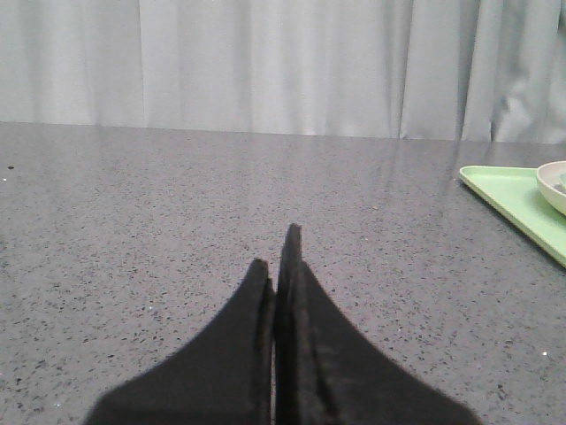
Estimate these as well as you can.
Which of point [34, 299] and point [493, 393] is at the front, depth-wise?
point [493, 393]

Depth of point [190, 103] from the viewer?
72.9 cm

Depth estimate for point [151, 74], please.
71.1 cm

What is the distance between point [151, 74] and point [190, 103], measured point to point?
7.5 cm

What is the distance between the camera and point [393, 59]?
71.6 cm

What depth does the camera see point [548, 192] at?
43.4 cm

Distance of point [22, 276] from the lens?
29.8 cm

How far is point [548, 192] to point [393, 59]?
36.6 cm

